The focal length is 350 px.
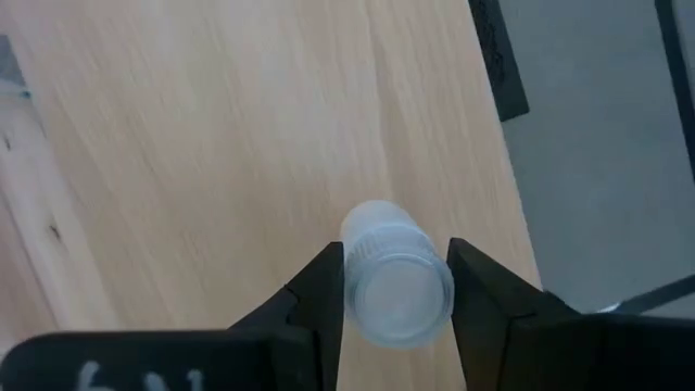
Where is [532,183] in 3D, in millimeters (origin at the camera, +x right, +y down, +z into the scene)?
(607, -52, 1182)

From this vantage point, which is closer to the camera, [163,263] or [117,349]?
[117,349]

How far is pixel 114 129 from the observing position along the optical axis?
0.15 meters

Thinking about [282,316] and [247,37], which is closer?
[282,316]

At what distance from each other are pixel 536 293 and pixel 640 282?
1.61 meters

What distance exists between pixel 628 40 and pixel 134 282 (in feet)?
5.34

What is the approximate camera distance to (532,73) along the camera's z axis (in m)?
1.17

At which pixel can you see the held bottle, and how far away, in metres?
[393,285], 0.090 metres

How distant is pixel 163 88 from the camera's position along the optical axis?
149mm

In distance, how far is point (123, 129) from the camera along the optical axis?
0.482 feet

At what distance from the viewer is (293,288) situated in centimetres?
7.4

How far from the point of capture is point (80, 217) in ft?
0.48

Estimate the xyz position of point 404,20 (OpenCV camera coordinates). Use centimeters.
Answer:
(2.4, -8.3, 16.4)

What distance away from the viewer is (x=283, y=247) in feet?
0.52

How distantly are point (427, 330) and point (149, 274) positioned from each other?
0.12 m

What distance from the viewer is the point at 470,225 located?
0.17 m

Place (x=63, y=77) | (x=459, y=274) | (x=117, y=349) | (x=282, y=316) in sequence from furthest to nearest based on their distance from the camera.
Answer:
(x=63, y=77)
(x=459, y=274)
(x=282, y=316)
(x=117, y=349)

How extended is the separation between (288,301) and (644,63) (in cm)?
165.7
